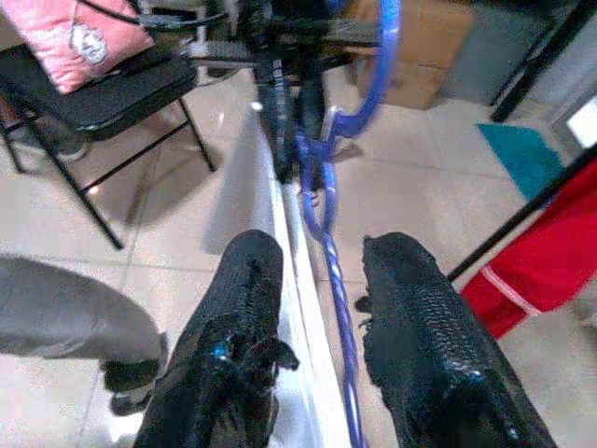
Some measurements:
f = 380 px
true distance the spot at pixel (47,41) to the spot at pixel (67,278): 69.0 cm.
the spot at pixel (47,41) depth from viewpoint: 82.2 cm.
which nearer the spot at pixel (67,278) vs the spot at pixel (40,90): The spot at pixel (67,278).
depth reading for the spot at pixel (384,260): 8.6 cm.
the spot at pixel (556,241) range from camera: 50.7 cm.
the spot at pixel (100,307) depth from viewpoint: 42.7 cm.
